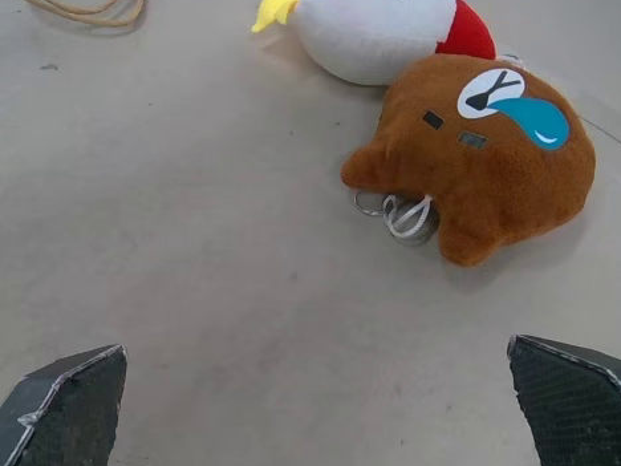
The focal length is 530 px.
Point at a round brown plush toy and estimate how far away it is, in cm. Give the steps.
Position in the image: (475, 134)
Edge pixels: (389, 91), (565, 221)
Apparent size = sqrt((565 - 389)**2 + (221 - 91)**2) = 219 px
True size ~ 9.2 cm
Depth = focal length * true size / apparent size = 530 * 9.2 / 219 = 22.3 cm
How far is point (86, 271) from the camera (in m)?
0.21
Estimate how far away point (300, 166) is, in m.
0.26
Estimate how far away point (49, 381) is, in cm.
7.6
